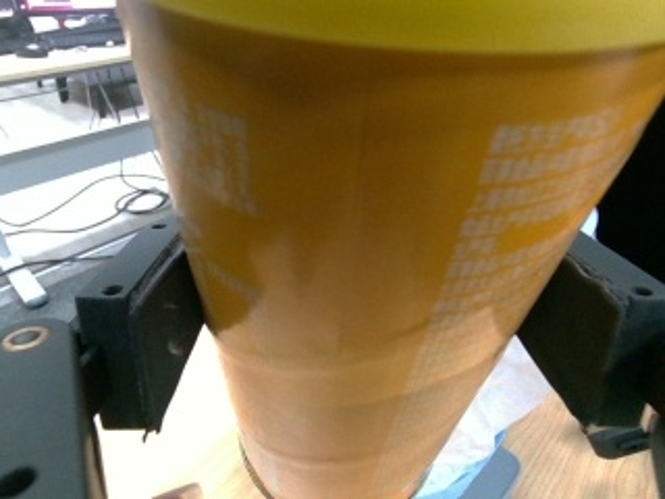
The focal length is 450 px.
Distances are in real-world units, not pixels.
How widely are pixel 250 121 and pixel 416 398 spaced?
0.06 m

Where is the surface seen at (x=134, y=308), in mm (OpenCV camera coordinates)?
(-32, 10, 72)

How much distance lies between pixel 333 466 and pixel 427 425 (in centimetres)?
2.2

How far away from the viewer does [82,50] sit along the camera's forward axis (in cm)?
134.2

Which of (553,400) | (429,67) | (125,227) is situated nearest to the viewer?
(429,67)

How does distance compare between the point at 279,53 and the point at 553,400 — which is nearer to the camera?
the point at 279,53

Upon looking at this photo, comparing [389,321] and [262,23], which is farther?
[389,321]

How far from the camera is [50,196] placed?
2049mm

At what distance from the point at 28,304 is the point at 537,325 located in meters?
1.66

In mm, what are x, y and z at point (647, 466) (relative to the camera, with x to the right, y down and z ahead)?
(272, 188, 391)

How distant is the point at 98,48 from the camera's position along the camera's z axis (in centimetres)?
137.3

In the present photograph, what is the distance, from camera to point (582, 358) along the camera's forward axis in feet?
0.27

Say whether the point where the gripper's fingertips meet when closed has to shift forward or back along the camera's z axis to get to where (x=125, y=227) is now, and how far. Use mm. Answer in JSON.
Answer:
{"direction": "forward", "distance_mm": 1716}

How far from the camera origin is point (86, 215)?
6.280 feet

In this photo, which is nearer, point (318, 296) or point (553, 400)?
point (318, 296)

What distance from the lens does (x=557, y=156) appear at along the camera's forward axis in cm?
4.7

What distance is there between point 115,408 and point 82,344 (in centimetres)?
1.3

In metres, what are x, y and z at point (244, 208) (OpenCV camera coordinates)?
(-0.011, -0.005, 0.054)

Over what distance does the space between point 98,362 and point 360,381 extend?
1.68 inches

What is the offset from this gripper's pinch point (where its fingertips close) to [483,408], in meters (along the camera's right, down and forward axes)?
(0.076, 0.083, 0.141)

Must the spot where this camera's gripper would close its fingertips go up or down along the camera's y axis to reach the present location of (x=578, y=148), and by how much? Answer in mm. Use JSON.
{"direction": "up", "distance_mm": 17}

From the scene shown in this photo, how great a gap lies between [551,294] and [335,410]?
48 millimetres

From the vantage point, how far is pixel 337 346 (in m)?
0.07

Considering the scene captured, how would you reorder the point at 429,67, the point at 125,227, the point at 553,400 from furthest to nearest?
the point at 125,227 → the point at 553,400 → the point at 429,67

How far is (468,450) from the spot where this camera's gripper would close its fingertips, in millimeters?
213

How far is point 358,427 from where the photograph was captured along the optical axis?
0.08 meters

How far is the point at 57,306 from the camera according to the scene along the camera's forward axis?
1431mm
